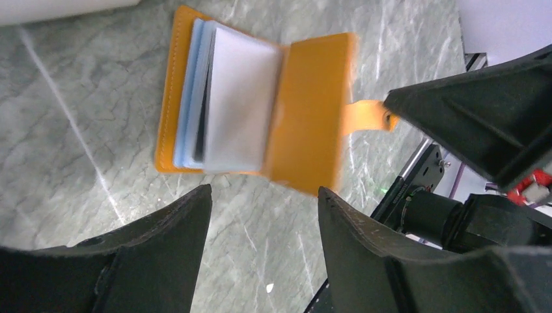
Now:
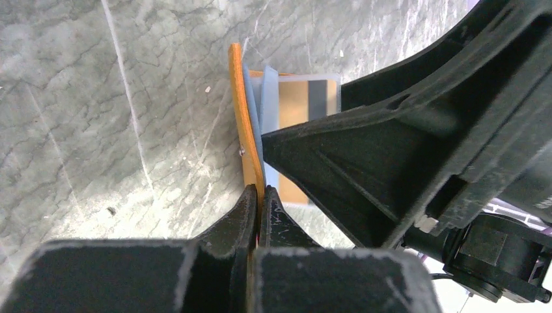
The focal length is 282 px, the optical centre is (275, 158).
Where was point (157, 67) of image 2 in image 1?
[113, 121]
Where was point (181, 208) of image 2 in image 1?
hidden
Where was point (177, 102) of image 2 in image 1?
[141, 149]
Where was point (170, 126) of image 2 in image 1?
[139, 173]
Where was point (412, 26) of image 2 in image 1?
[390, 11]
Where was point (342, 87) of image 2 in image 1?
moved
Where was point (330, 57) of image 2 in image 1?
hidden
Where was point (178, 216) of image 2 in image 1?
hidden
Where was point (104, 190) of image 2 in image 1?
hidden
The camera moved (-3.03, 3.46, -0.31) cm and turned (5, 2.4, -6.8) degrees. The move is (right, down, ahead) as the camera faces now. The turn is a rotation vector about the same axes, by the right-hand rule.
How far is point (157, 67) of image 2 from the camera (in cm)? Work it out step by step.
Match in image 1: (113, 121)
Lens distortion: small
Corrected for the turn = (113, 121) rotated by (-5, -2.4, 6.8) degrees = (103, 125)
Parallax in y = 125 − 67 = 58 px
Pixels from centre = 125 − 158 = -33 px
Depth = (focal length × move down − pixels from centre × move ahead) / parallax = (282 × 3.46 − (-33) × (-0.31)) / 58 = (975.72 − 10.23) / 58 = 965.49 / 58 = 16.6 cm
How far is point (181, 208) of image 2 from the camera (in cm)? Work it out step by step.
Match in image 1: hidden, so can't triangulate
Depth by eye ≈ 19.5 cm
